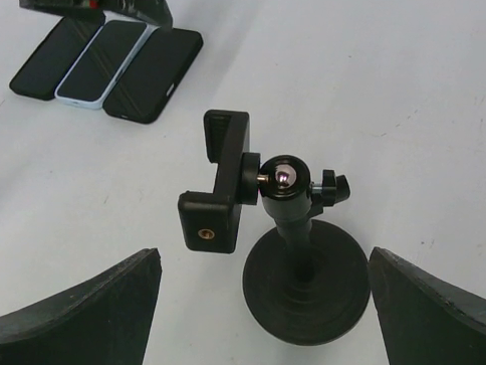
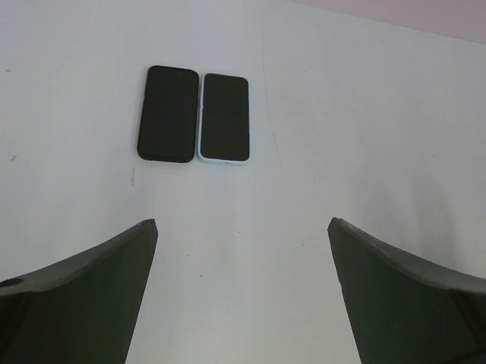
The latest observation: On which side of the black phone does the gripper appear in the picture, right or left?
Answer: right
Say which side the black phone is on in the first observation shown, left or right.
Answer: left
